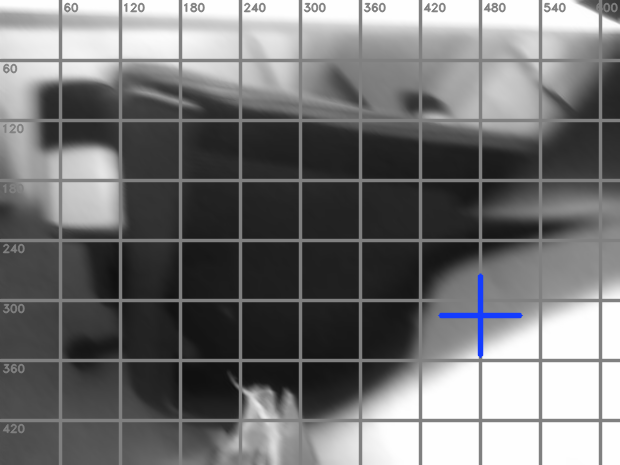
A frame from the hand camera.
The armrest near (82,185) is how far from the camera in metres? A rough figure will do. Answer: 0.5 m
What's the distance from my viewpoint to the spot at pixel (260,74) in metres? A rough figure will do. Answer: 1.6 m
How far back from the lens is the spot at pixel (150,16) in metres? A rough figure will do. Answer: 0.5 m
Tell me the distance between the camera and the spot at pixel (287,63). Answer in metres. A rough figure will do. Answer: 1.5 m
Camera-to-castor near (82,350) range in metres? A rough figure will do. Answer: 1.0 m
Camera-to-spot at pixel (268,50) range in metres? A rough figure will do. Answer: 1.6 m
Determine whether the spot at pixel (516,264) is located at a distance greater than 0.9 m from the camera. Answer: Yes
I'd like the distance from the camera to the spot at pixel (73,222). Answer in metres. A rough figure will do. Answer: 0.5 m
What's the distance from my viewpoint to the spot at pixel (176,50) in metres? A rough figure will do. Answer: 1.5 m
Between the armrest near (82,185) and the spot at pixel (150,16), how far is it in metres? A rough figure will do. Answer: 0.2 m
